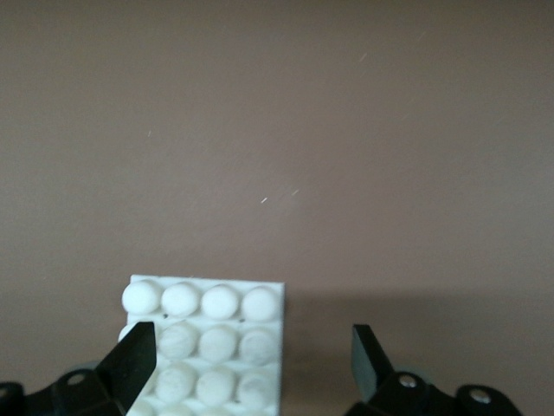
Work out how far the block is from the camera's viewpoint.
1: 55.9cm
2: 25.6cm
3: 122.0cm
4: 11.7cm
Answer: 2: 25.6cm
Horizontally speaking, is the block right of the tool tip?
1: No
2: Yes
Answer: 1: No
